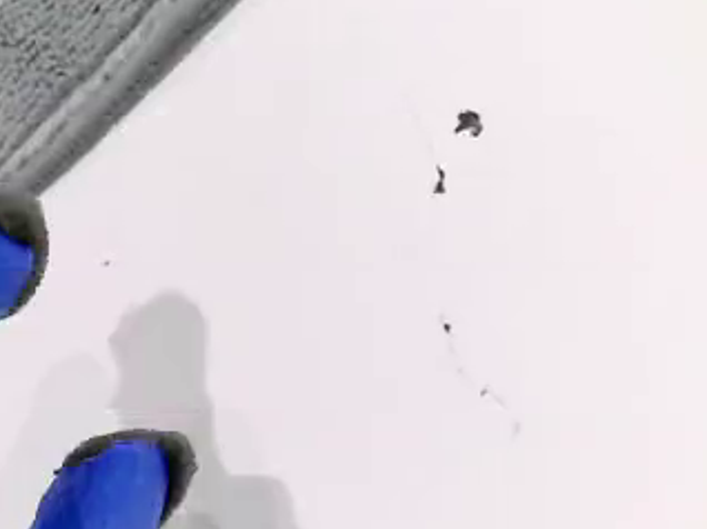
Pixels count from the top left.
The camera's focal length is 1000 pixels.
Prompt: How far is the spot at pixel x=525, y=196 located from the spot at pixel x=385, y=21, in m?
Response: 0.030m

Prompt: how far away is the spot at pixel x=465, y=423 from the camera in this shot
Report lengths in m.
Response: 0.127m

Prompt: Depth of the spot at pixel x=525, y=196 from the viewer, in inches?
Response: 4.9in

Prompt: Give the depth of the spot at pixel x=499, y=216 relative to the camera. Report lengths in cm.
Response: 12.7cm

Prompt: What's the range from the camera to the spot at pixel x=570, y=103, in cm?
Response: 12.4cm

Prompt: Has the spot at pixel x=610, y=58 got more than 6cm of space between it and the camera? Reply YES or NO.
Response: YES

